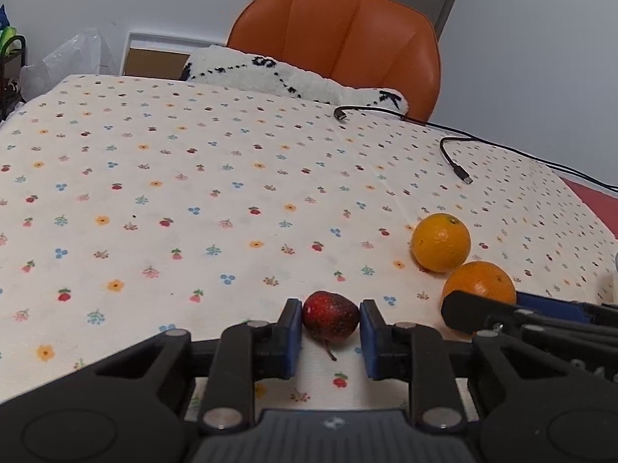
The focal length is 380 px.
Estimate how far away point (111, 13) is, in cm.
117.4
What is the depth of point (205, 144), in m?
0.280
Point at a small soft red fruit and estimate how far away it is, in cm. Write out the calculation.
Position in the image: (330, 315)
Endpoints: (303, 304), (350, 336)
Size in the image = √((350 - 303)² + (336 - 304)²) = 57 px
True size ≈ 2.4 cm
Depth = focal length · true size / size in the image = 380 · 2.4 / 57 = 16.0 cm
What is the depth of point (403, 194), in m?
0.314
